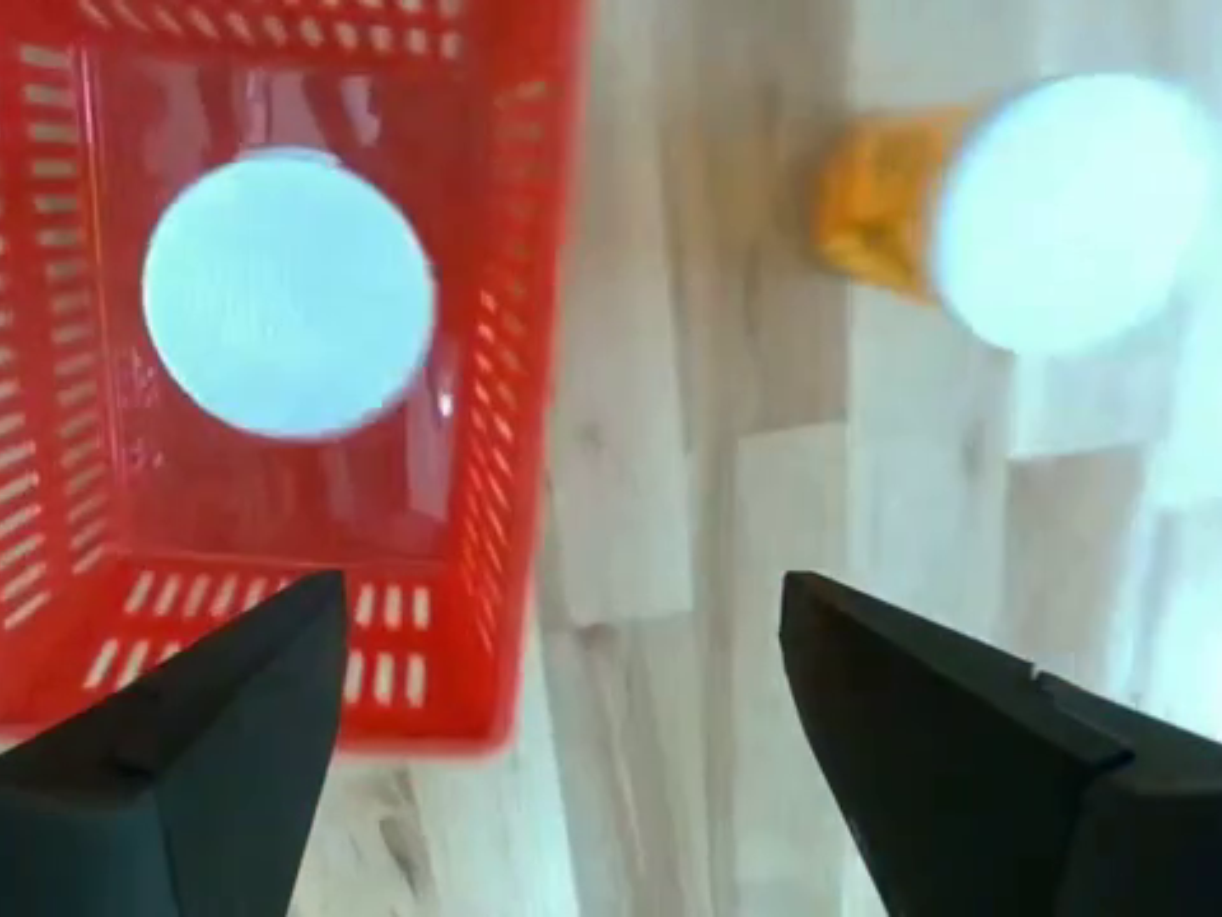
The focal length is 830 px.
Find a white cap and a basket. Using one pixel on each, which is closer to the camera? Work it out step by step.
White cap: at (288, 276), depth ~ 12.5 cm
Basket: at (123, 520), depth ~ 20.9 cm
Compare the depths: 12.5 < 20.9
Closer: white cap
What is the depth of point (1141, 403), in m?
0.215
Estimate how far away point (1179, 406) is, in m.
0.216
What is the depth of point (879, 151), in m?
0.171
